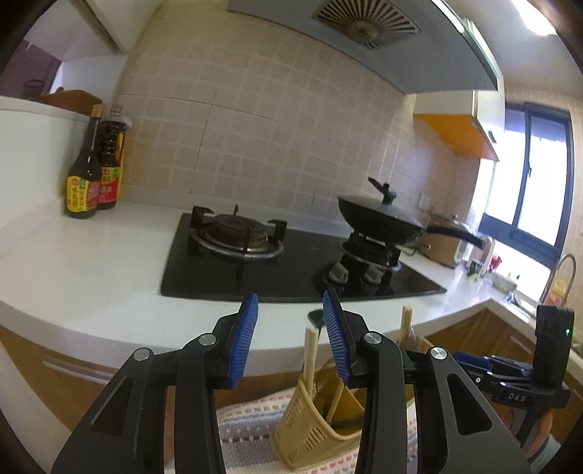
<question>So which is further, the point at x=289, y=125 or the point at x=258, y=251?</question>
<answer>The point at x=289, y=125.</answer>
<question>Let me know the depth of the point at x=461, y=284. Report lengths in inches.</question>
<answer>Approximately 27.8 in.</answer>
<question>The point at x=357, y=276 and the point at x=292, y=131: which of them is farther from the lens?</question>
<answer>The point at x=292, y=131.</answer>
<question>From this vantage point, how far off is the point at x=246, y=125 (inches)?</question>
<answer>Approximately 26.5 in.</answer>
<question>Length of the straight line joining the point at x=289, y=125 and the point at x=357, y=276 (inches)?</question>
<answer>Approximately 22.3 in.</answer>
<question>Let me know the depth of the point at x=345, y=98. Report lengths in inches.</question>
<answer>Approximately 29.6 in.</answer>
